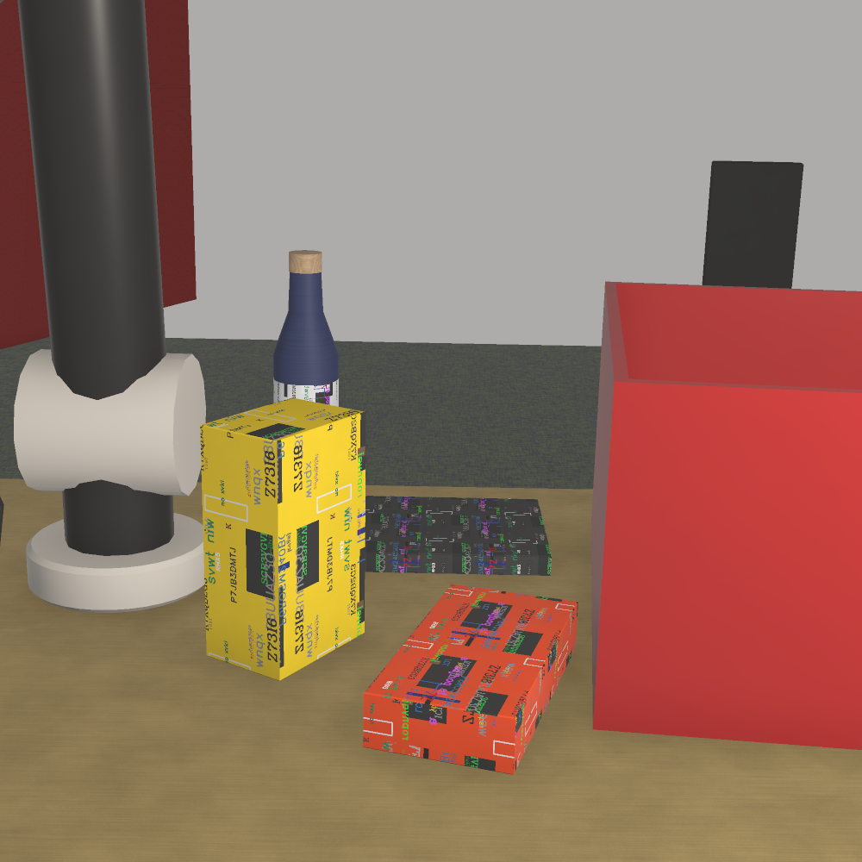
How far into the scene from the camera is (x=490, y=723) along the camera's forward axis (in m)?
0.725

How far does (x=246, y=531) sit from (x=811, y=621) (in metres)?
0.354

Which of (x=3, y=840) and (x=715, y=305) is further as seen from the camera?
(x=715, y=305)

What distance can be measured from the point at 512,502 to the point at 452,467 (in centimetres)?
265.4

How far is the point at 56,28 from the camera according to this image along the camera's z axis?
82.5cm

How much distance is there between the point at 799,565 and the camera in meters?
0.740

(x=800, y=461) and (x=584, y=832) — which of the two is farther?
(x=800, y=461)

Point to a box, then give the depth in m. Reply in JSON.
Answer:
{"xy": [472, 678], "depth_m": 0.765}

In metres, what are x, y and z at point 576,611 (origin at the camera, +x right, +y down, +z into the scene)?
(0.100, 0.125, 0.879)

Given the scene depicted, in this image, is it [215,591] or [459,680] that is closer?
[459,680]

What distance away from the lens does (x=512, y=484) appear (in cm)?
366.0

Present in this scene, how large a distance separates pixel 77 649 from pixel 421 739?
0.902 ft

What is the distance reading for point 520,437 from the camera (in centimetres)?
414.0

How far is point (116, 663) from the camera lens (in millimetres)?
857

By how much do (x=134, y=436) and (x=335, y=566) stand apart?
0.178m

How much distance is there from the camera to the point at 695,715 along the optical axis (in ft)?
2.533

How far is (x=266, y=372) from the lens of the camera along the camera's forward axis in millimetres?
4963

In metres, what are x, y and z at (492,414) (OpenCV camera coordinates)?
(0.214, -0.058, 4.421)
